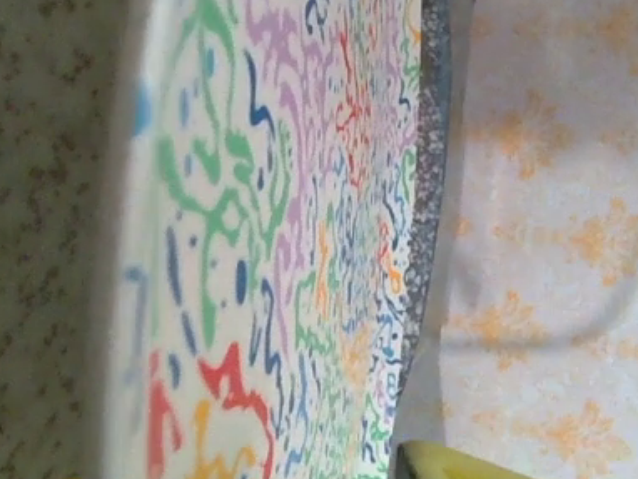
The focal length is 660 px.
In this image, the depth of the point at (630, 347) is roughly 0.457 m.
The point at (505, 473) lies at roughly 0.081 m from the camera.
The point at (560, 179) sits 0.463 m from the camera.
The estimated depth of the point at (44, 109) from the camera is 0.105 m.
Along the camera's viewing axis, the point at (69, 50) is 0.108 m out.
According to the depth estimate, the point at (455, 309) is 0.503 m from the camera.
